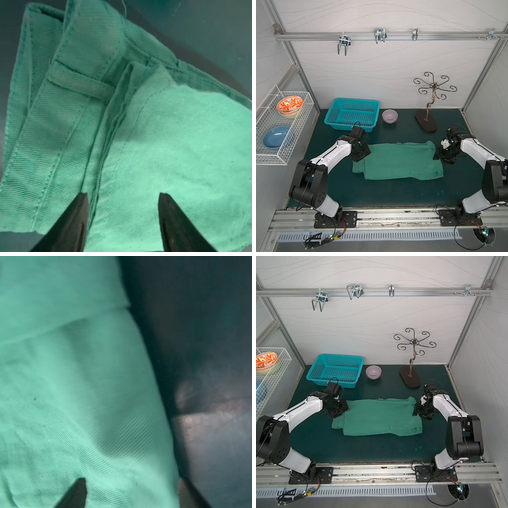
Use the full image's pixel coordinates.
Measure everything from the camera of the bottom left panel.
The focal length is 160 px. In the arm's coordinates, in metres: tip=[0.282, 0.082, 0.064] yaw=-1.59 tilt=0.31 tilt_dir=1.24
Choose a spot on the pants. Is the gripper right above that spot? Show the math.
Pants: at (16, 381)
Where the gripper would land: (133, 469)
Error right in the picture ~ -0.091 m
Error up in the picture ~ 0.048 m
Picture right, in the arm's axes = (cos(yaw), sin(yaw)) = (cos(-1.59), sin(-1.59)) = (-0.019, -1.000)
Picture up, in the arm's axes = (-sin(yaw), cos(yaw)) = (1.000, -0.019)
Move = error right * picture right + error up * picture up = -0.091 * (-0.019, -1.000) + 0.048 * (1.000, -0.019) = (0.050, 0.090) m
Goal = tip + move = (0.282, 0.082) + (0.050, 0.090) = (0.332, 0.172) m
Distance to move = sqrt(0.050**2 + 0.090**2) = 0.103 m
Lined up (within 0.02 m)? 0.103 >= 0.02, so no
